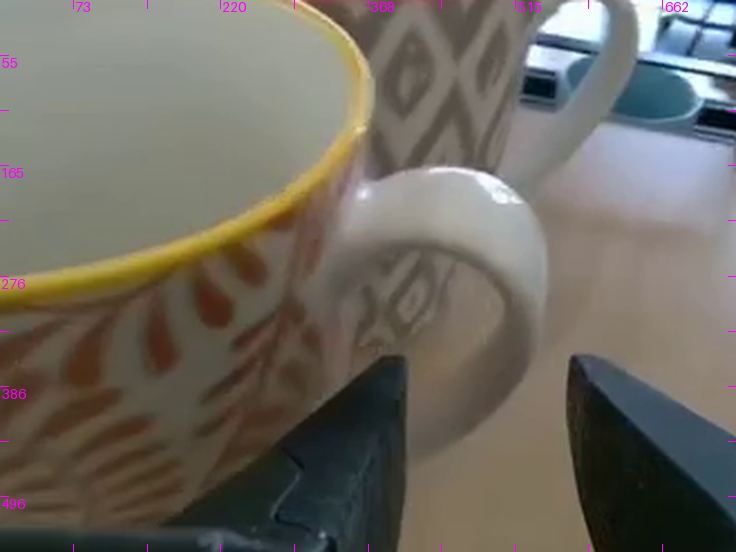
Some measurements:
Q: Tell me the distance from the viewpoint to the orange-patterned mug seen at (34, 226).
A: 0.13 m
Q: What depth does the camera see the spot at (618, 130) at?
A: 0.30 m
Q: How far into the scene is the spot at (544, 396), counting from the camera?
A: 0.19 m
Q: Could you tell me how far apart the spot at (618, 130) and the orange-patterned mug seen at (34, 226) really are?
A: 0.24 m
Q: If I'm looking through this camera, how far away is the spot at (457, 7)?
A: 0.13 m
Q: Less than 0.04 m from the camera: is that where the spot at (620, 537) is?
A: no
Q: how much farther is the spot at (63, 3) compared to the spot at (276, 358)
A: 0.03 m
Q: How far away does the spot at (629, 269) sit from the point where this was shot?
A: 0.23 m
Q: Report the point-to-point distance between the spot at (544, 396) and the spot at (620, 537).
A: 0.11 m
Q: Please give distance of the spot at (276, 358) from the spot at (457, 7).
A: 0.08 m
